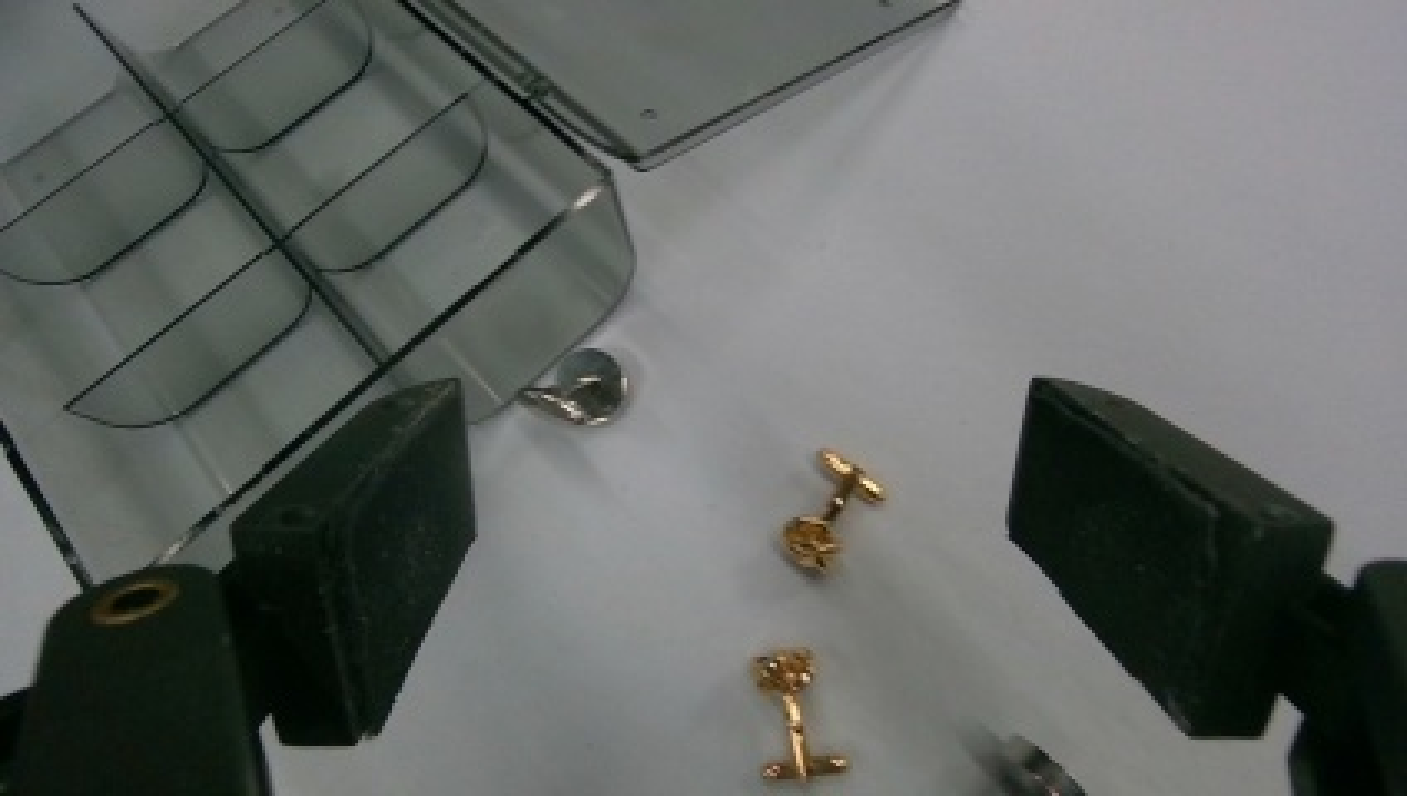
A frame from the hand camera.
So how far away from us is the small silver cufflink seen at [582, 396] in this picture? 6.9 inches
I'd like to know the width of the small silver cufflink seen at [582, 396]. 0.8 inches
